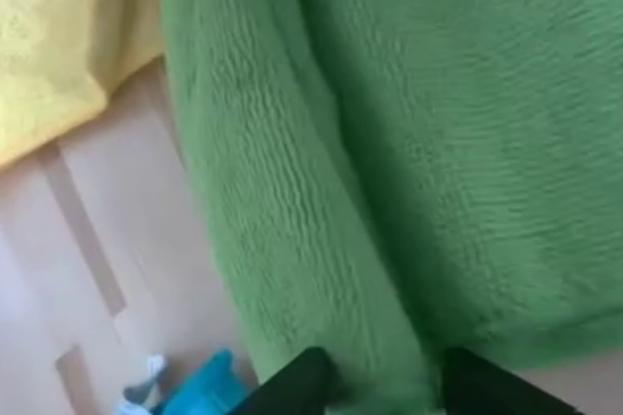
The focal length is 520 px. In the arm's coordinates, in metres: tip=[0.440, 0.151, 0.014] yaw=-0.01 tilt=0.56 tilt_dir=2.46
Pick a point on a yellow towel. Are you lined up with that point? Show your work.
Yellow towel: pixel (3, 62)
Spot straight below the gripper: (382, 364)
Error right in the image ≈ -0.151 m
Error up in the image ≈ 0.094 m
Image right, in the arm's axes = (cos(yaw), sin(yaw)) = (cos(-0.01), sin(-0.01)) = (1.000, -0.010)
Image up, in the arm's axes = (-sin(yaw), cos(yaw)) = (0.010, 1.000)
Move = error right * image right + error up * image up = -0.151 * (1.000, -0.010) + 0.094 * (0.010, 1.000) = (-0.150, 0.096) m
Goal = tip + move = (0.440, 0.151) + (-0.150, 0.096) = (0.290, 0.247) m
Distance to move = sqrt((-0.150)^2 + 0.096^2) = 0.178 m
Lined up (within 0.02 m)? 0.178 >= 0.02, so no
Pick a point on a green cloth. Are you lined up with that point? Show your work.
Green cloth: pixel (515, 172)
Spot straight below the gripper: (382, 364)
Error right in the image ≈ 0.025 m
Error up in the image ≈ 0.042 m
Image right, in the arm's axes = (cos(yaw), sin(yaw)) = (cos(-0.01), sin(-0.01)) = (1.000, -0.010)
Image up, in the arm's axes = (-sin(yaw), cos(yaw)) = (0.010, 1.000)
Move = error right * image right + error up * image up = 0.025 * (1.000, -0.010) + 0.042 * (0.010, 1.000) = (0.025, 0.042) m
Goal = tip + move = (0.440, 0.151) + (0.025, 0.042) = (0.465, 0.193) m
Distance to move = sqrt(0.025^2 + 0.042^2) = 0.049 m
Lined up (within 0.02 m)? 0.049 >= 0.02, so no
